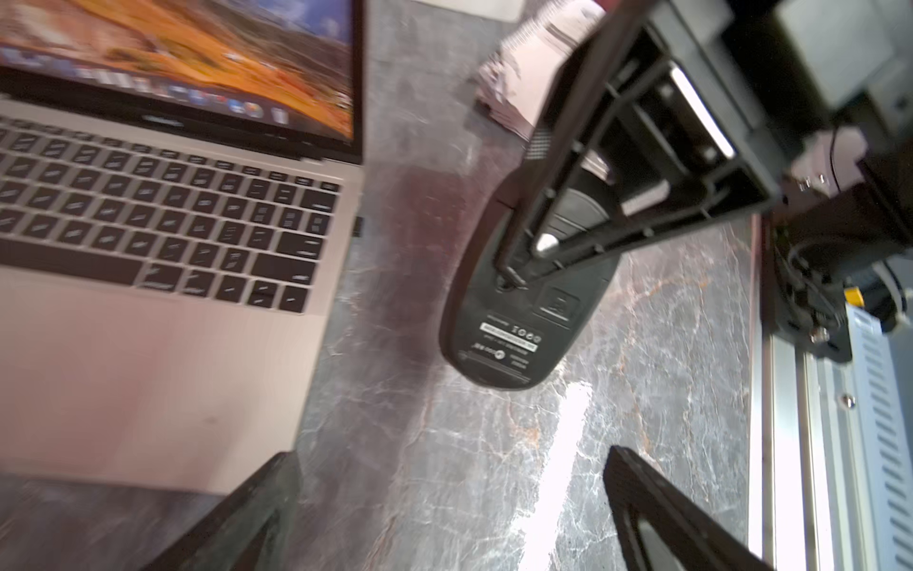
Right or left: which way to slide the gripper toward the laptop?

left

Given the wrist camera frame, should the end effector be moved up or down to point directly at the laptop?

up

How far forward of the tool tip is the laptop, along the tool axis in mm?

174mm

